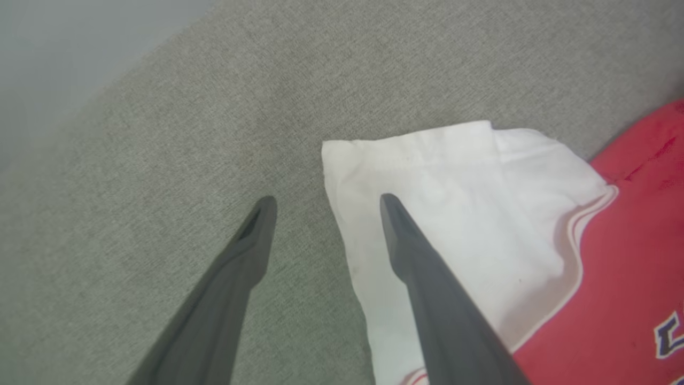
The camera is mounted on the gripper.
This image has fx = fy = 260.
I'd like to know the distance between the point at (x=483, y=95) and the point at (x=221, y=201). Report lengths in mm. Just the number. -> 160
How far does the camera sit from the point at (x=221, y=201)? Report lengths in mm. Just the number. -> 145
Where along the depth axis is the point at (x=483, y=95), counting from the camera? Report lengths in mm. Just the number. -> 150
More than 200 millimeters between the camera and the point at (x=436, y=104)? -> no
